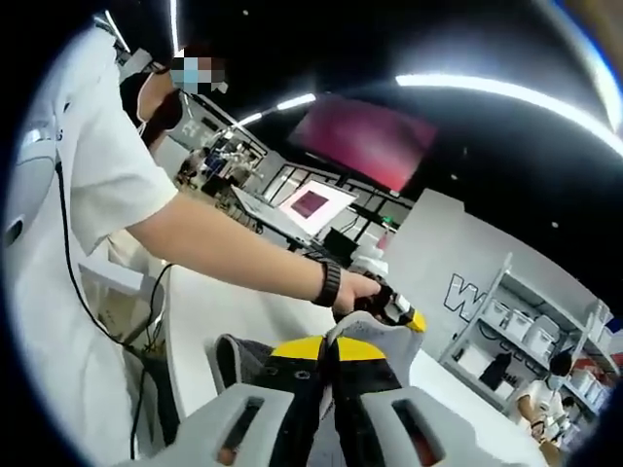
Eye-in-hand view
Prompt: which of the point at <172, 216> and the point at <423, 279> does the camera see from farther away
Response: the point at <423, 279>

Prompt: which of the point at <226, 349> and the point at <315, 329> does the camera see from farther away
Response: the point at <315, 329>

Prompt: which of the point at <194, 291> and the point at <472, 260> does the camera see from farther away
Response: the point at <472, 260>

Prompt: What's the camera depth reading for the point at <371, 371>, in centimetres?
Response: around 7.2 centimetres

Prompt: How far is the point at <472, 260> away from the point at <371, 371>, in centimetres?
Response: around 300.0 centimetres

